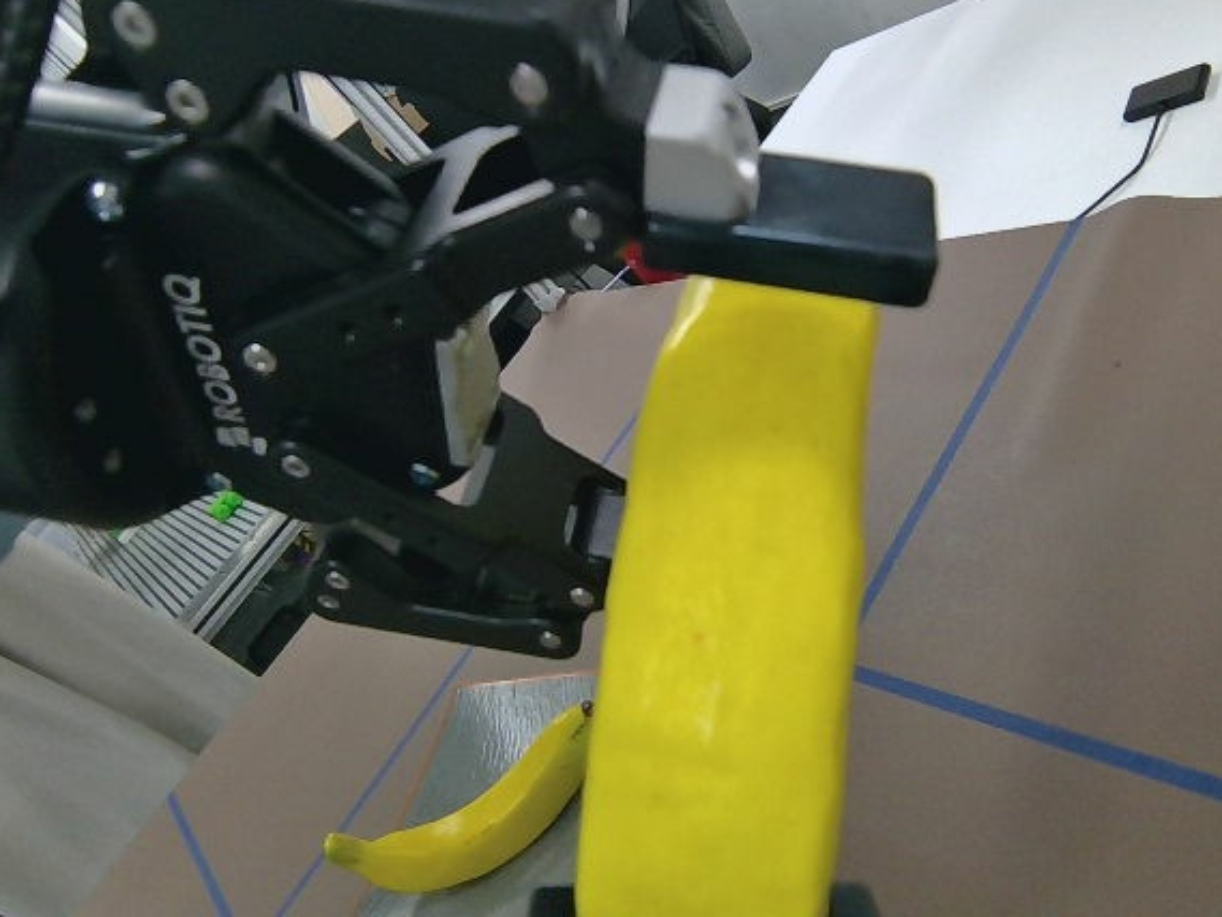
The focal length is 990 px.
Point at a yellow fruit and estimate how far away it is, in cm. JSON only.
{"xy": [733, 604], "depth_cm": 12.8}
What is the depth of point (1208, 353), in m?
0.586
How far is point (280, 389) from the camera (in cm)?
16.3
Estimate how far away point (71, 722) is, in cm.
155.6
